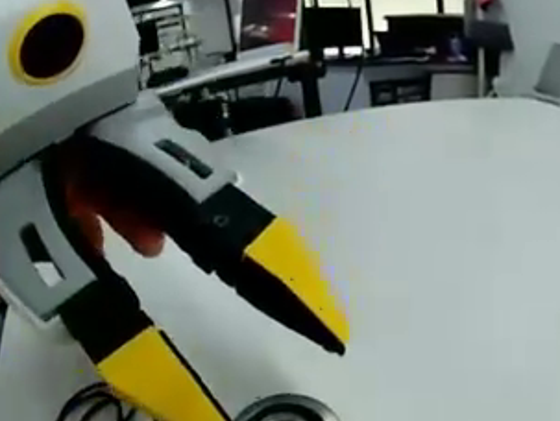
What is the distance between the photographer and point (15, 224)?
0.359 feet

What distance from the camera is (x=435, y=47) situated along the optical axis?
230.4 centimetres

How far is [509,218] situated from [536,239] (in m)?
0.034

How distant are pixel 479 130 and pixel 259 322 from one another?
503 millimetres

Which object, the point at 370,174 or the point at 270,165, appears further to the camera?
the point at 270,165

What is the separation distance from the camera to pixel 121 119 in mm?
142

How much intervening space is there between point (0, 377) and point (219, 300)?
0.151m

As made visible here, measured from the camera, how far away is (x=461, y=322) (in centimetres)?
17.9

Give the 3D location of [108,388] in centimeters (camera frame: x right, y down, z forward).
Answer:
(-8.7, 8.4, 16.6)

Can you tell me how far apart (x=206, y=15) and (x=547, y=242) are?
218.09 inches

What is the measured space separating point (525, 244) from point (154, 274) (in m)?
0.263

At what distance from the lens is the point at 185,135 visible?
0.152 metres

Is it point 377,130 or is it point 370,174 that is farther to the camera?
point 377,130

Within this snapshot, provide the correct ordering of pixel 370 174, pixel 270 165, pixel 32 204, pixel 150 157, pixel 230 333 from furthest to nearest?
1. pixel 270 165
2. pixel 370 174
3. pixel 230 333
4. pixel 150 157
5. pixel 32 204

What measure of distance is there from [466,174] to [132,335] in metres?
0.359

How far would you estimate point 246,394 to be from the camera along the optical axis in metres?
0.155

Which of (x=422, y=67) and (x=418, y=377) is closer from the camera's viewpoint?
(x=418, y=377)

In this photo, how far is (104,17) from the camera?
111mm

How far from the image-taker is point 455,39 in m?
2.161

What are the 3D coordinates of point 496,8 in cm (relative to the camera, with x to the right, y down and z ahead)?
(125.5, -133.8, 191.6)

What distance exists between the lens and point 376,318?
0.190m

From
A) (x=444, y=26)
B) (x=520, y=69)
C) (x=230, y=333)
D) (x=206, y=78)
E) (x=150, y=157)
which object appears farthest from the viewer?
(x=444, y=26)

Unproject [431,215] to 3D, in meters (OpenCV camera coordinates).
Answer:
(0.117, 0.000, 0.289)
